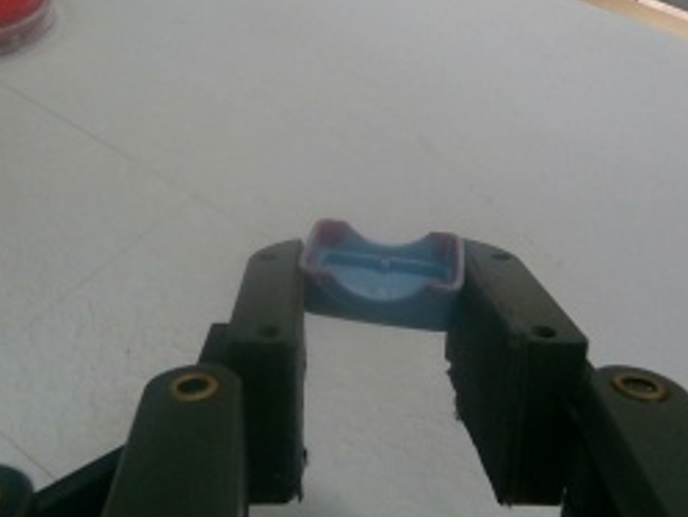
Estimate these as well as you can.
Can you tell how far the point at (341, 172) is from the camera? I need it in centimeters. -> Estimated at 22.3cm.
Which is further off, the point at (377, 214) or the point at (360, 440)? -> My answer is the point at (377, 214).
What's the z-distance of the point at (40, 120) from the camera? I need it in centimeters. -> 21.2cm from the camera.
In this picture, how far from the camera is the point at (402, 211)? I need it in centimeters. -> 21.5cm or so.
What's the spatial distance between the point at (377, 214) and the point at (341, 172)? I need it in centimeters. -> Straight line: 2.4cm.
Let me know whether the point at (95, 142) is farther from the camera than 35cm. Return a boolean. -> false
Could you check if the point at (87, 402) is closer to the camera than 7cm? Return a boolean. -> false
